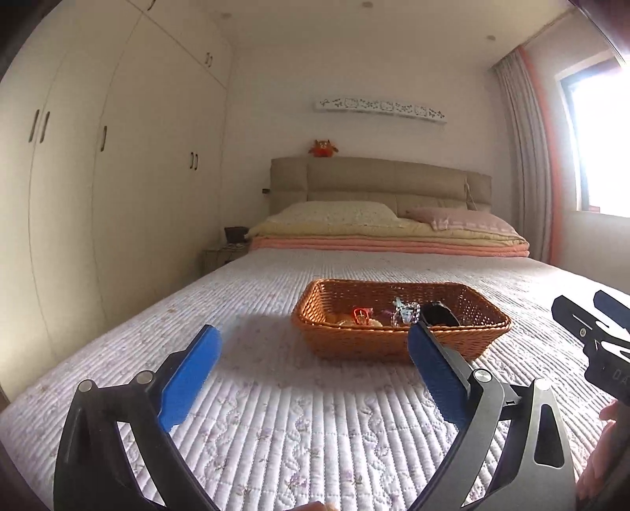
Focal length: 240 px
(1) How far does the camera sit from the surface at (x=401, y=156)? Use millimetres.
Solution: Estimated at 1812 millimetres.
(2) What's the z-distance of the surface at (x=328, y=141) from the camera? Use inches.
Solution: 71.4 inches or so.
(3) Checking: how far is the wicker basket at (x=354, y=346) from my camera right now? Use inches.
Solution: Roughly 10.4 inches.
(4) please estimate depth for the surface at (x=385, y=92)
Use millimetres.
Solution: Roughly 1705 millimetres.
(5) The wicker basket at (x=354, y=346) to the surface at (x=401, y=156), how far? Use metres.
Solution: My estimate is 1.949 metres.
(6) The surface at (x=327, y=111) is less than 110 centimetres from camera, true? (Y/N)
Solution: N
